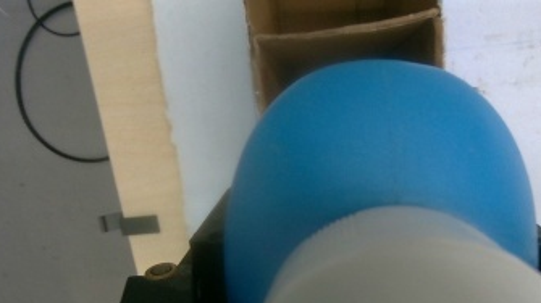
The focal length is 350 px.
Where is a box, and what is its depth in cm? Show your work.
Position in the image: (310, 34)
Edge pixels: (250, 55), (441, 34)
Apparent size = √((441 - 250)² + (55 - 34)²) = 192 px
Real size ≈ 9.8 cm
Distance = focal length × real size / apparent size = 350 × 9.8 / 192 = 17.9 cm
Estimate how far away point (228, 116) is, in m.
0.35
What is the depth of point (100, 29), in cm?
33.6
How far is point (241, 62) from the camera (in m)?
0.34
